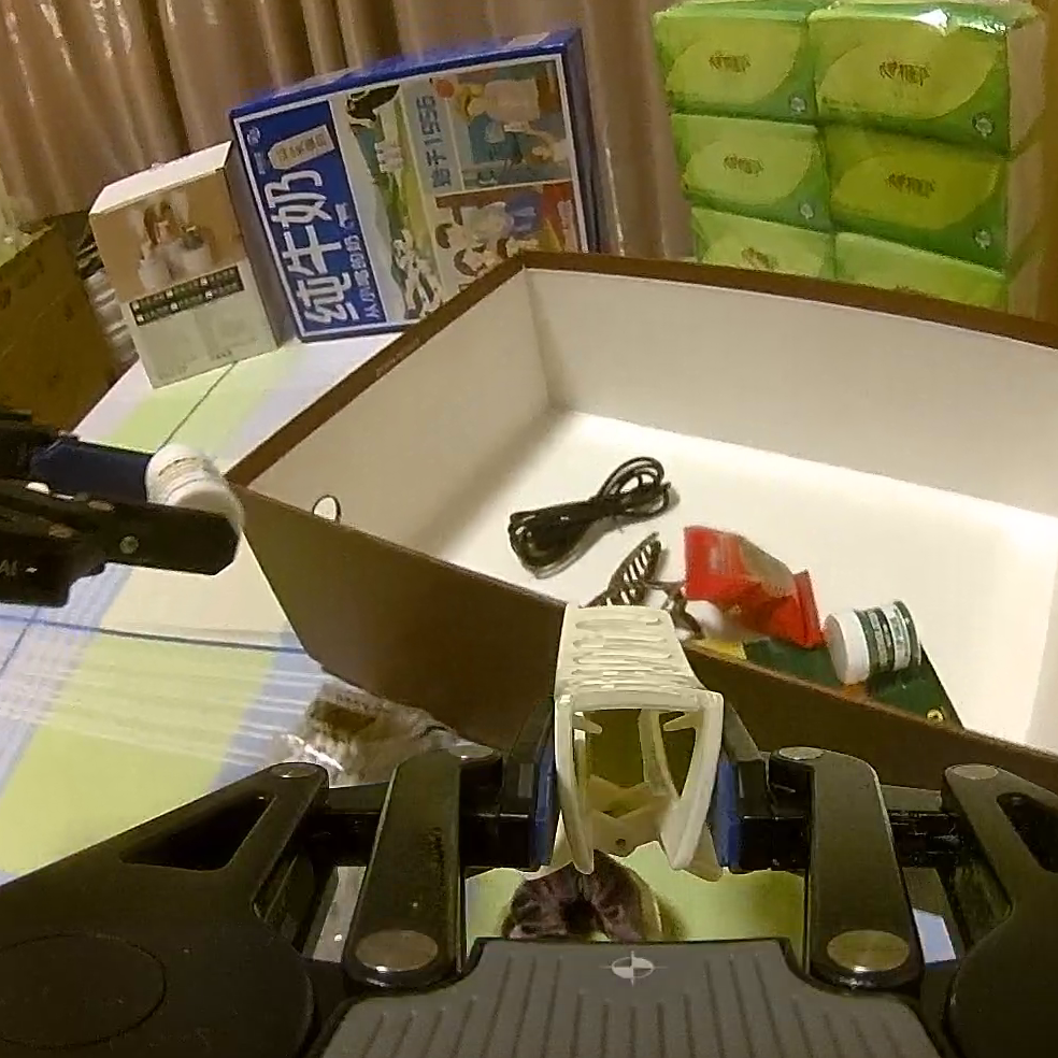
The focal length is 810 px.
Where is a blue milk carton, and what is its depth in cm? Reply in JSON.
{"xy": [397, 177], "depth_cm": 56.7}
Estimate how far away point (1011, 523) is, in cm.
41.0
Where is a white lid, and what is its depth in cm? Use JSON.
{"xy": [845, 639], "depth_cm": 33.1}
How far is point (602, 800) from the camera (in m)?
0.108
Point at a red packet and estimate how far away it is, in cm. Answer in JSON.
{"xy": [731, 576], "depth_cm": 35.3}
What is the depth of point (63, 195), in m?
1.491
